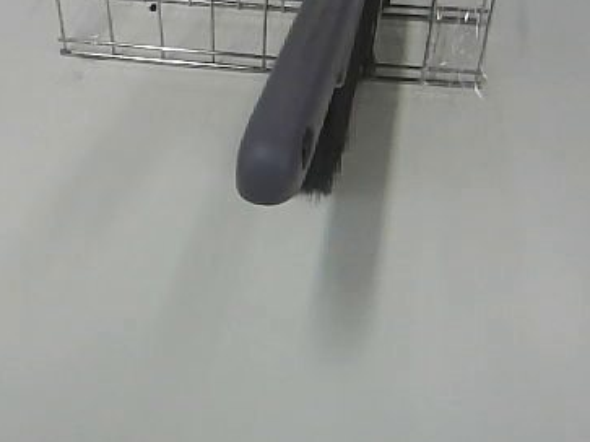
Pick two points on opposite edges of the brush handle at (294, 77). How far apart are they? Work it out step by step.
Real span: about 2.9 cm
Edges: (273, 69), (332, 93)
Span in the image = sqrt((332 - 273)^2 + (93 - 69)^2) = 64 px
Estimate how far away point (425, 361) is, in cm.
40.9
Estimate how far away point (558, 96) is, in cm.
53.8
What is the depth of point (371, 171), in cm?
49.8
